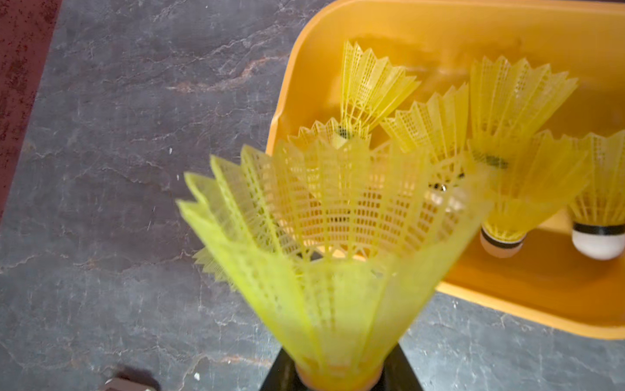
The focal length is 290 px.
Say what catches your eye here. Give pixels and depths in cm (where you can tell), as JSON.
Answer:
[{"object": "shuttlecock", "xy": [333, 281]}, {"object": "storage box", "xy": [559, 24], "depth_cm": 15.8}]

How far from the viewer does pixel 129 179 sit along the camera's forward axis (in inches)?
13.55

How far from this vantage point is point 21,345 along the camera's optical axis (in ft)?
1.243

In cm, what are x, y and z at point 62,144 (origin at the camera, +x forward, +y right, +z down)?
(38.8, -30.4, -5.9)

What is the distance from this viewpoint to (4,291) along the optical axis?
1.309 feet

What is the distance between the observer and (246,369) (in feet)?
0.897

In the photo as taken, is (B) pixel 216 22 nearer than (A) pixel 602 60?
No

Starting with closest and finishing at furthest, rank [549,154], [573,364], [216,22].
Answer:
[549,154] → [573,364] → [216,22]

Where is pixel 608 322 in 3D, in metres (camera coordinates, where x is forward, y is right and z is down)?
(0.135, 0.150, 0.060)

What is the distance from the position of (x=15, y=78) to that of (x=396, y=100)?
1.753 feet

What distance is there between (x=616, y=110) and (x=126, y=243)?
44.7 cm

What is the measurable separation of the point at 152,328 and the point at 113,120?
22.2 cm

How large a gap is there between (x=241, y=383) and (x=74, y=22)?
45.3 centimetres

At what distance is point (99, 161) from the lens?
0.363 metres

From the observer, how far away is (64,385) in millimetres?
349

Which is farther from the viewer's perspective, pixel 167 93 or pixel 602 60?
pixel 167 93

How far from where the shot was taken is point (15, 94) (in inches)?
17.72

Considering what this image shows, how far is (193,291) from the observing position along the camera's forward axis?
301 mm
